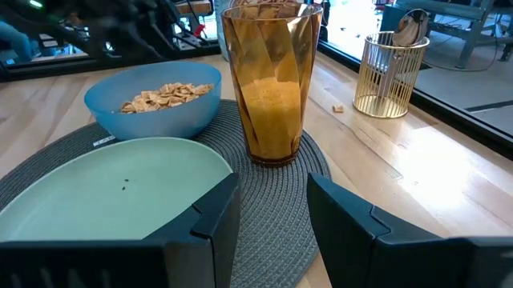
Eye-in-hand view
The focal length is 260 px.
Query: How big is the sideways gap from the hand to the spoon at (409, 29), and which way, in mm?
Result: Right 174 millimetres
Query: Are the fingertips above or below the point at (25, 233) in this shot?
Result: Above
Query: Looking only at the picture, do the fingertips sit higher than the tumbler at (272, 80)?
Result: No
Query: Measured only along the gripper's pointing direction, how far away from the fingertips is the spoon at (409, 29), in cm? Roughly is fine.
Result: 25 centimetres
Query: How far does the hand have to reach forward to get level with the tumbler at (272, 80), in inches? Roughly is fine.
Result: 6 inches
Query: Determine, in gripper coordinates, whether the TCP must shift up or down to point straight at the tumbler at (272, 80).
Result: Up
